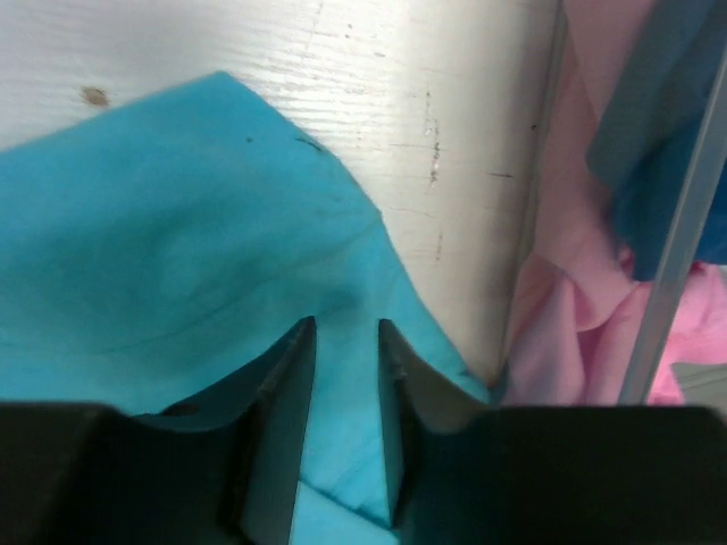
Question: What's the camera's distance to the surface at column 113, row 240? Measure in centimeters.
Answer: About 13.3 centimetres from the camera.

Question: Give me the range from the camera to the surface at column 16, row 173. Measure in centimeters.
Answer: It's 12.2 centimetres away.

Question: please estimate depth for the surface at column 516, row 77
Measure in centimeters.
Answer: About 16.8 centimetres.

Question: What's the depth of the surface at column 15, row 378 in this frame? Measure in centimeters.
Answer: 13.7 centimetres, roughly.

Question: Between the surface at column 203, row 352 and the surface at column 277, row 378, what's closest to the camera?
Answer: Going with the surface at column 277, row 378.

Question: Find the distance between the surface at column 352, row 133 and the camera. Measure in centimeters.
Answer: Roughly 15.4 centimetres from the viewpoint.

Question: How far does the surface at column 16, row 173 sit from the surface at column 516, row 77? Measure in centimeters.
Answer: 16.7 centimetres

